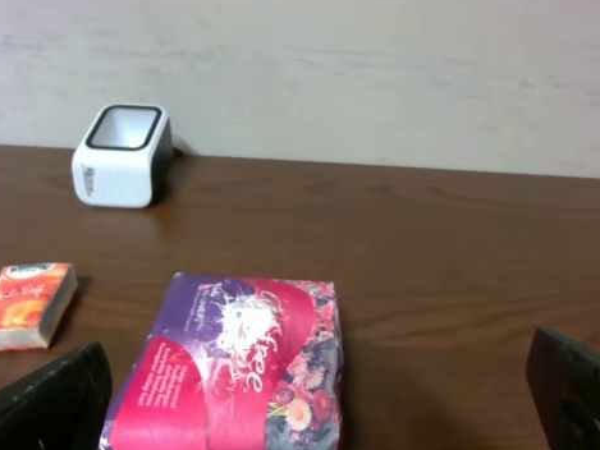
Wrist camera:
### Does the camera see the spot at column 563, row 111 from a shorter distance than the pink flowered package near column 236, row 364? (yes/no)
no

